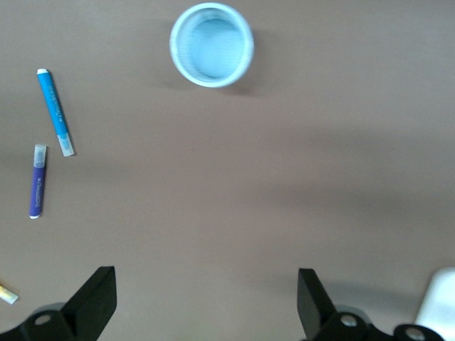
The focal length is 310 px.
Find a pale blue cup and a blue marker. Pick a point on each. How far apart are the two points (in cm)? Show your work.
Pale blue cup: at (211, 41), depth ≈ 42.8 cm
Blue marker: at (43, 74), depth ≈ 44.3 cm
Offset in the image plane ≈ 24.8 cm
Depth offset = 44.3 - 42.8 = 1.5 cm
Straight-line distance = √(offset in the image plane² + depth offset²) = √(24.8² + 1.5²) = 24.8 cm
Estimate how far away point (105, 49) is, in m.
0.440
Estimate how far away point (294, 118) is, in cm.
46.4
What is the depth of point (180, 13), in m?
0.423
